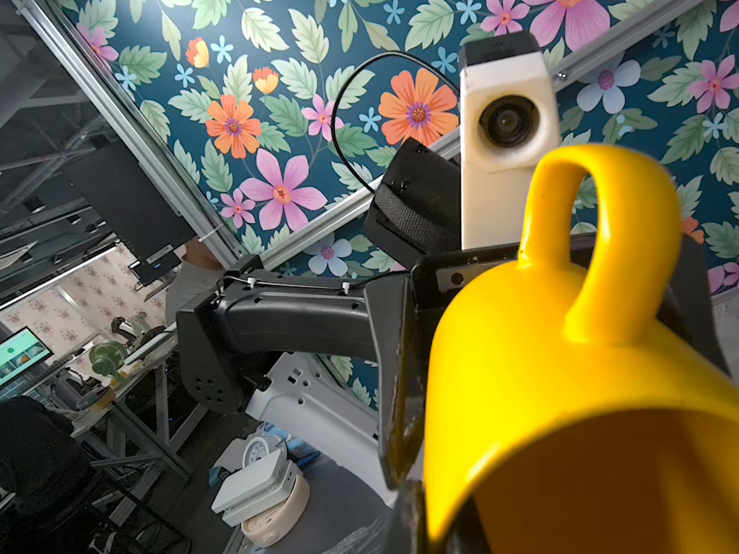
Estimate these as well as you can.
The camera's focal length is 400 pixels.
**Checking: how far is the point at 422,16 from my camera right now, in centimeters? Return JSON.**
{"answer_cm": 54.9}

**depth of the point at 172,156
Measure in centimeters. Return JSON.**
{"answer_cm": 71.9}

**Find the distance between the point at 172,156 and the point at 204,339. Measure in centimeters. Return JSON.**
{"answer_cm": 44.8}

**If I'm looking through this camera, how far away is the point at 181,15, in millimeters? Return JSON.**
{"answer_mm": 627}

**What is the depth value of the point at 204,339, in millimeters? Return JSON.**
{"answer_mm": 382}

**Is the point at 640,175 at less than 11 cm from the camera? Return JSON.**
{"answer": true}

